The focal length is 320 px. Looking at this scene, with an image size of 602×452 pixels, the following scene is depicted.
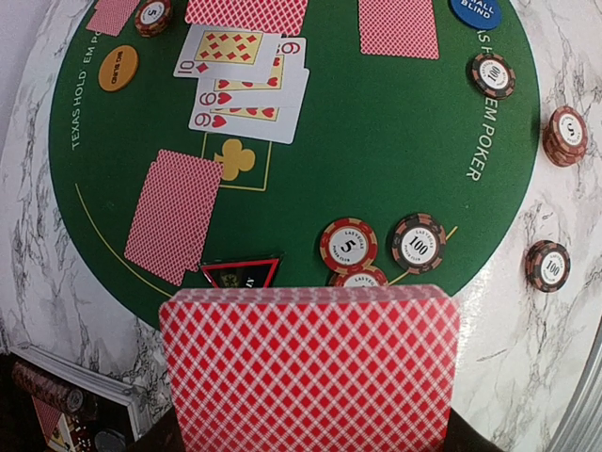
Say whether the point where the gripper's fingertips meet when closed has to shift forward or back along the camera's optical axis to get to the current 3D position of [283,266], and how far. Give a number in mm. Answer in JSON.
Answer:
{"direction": "forward", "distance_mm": 140}

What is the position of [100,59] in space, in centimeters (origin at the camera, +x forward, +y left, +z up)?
(24.5, 21.3, 17.7)

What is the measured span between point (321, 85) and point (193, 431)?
229 millimetres

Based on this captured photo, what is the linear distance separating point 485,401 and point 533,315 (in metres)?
0.086

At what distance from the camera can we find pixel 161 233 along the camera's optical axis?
24.3cm

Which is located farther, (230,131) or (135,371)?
(135,371)

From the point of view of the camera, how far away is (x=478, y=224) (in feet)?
0.705

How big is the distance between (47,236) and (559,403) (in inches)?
21.87

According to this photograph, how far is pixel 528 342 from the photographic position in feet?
0.705

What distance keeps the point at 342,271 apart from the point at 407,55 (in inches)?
6.86

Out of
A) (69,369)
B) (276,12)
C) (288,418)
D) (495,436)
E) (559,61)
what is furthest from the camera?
(69,369)

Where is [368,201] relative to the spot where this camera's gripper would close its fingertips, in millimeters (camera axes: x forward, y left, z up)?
(131, -43, 76)

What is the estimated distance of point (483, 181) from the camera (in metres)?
0.213

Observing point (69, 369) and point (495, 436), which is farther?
point (69, 369)

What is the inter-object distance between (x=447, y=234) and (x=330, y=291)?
0.183 m

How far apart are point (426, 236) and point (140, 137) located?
9.70 inches

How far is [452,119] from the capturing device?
0.213 metres

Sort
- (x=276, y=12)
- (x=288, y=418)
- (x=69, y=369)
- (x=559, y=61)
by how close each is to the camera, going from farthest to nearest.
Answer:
1. (x=69, y=369)
2. (x=559, y=61)
3. (x=276, y=12)
4. (x=288, y=418)

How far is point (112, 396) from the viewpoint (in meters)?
0.228

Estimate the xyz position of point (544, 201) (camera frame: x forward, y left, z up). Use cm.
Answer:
(20.8, -19.3, 2.5)

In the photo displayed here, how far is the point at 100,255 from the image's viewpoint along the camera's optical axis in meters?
0.253

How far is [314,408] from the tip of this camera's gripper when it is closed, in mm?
38

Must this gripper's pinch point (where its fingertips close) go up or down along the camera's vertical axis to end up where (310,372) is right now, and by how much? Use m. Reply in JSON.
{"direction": "up", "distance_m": 0.025}

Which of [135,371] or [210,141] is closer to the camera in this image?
[210,141]

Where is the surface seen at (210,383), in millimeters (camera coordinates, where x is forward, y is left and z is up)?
(60, 21, -32)

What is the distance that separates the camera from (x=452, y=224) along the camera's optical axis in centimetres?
21.7

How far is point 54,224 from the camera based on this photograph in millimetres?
262
